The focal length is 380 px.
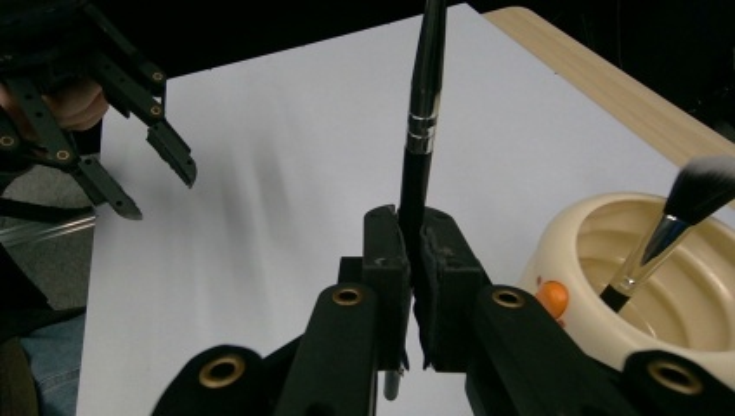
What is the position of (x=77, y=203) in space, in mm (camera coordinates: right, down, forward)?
(-953, -14, 1229)

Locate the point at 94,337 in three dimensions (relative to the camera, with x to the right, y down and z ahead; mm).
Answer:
(-201, 96, 276)

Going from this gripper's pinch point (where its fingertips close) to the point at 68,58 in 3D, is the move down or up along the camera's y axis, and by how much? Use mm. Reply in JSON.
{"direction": "up", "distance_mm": 91}

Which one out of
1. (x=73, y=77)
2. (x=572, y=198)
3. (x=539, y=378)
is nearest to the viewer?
(x=539, y=378)

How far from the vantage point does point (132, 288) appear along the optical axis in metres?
0.299

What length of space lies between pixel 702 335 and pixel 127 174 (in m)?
0.466

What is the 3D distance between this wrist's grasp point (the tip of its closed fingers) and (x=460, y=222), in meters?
0.209

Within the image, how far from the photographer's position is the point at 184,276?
30.1cm

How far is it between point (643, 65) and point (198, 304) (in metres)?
1.396

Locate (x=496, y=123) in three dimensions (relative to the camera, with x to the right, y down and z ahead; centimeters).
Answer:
(13.1, -8.5, 38.0)

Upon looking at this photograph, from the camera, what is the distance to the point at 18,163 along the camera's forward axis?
192mm

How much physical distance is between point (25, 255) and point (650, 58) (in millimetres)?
1973

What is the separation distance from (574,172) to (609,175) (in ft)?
0.094

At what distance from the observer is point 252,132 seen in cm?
40.3

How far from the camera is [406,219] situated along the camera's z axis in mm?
94

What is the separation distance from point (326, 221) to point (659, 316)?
0.784ft

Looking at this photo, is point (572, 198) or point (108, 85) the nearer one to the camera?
point (108, 85)

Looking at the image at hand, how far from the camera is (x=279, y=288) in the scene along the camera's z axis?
28.7cm

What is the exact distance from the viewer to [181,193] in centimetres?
35.8

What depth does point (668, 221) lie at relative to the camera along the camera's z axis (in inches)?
7.10

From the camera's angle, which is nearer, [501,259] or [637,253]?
[637,253]

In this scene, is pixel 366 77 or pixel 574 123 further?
pixel 366 77

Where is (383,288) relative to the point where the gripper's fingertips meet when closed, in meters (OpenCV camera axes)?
(-0.005, 0.010, -0.034)

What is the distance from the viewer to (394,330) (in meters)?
0.080

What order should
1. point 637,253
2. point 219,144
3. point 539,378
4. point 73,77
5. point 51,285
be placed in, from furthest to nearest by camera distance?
point 51,285, point 219,144, point 73,77, point 637,253, point 539,378

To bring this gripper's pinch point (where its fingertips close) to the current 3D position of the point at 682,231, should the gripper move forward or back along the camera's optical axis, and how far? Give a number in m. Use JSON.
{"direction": "forward", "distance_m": 0.067}

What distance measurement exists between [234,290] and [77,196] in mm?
1294
